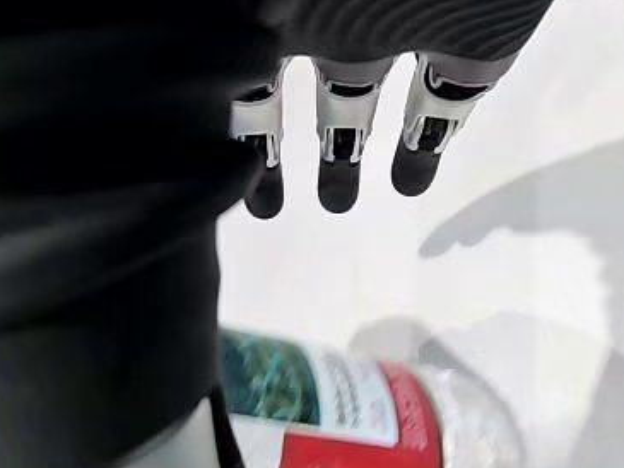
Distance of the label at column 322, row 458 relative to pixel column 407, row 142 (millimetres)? roughly 84 millimeters
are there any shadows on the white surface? Yes, there are grey shadows on it.
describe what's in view A black robotic hand with grey-and-black fingers is above a white surface, with a blurry clear container with a red, white and green label lying below it.
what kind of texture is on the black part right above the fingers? fine wavy ridges
